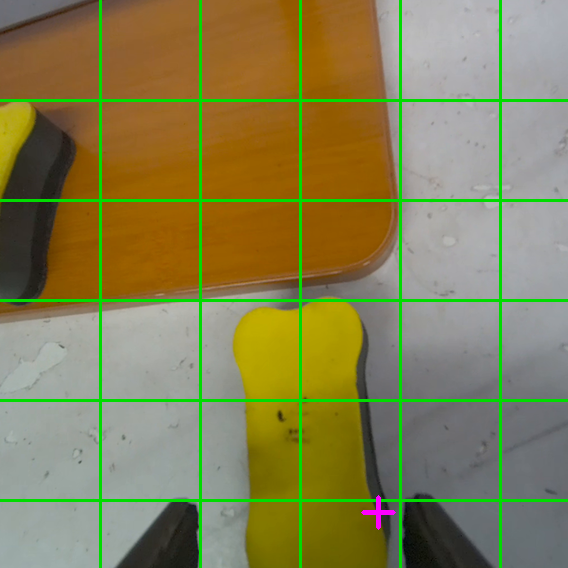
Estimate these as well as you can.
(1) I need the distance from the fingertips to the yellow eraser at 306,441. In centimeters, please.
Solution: The straight-line distance between the gripper tips and the yellow eraser at 306,441 is 1.7 cm.
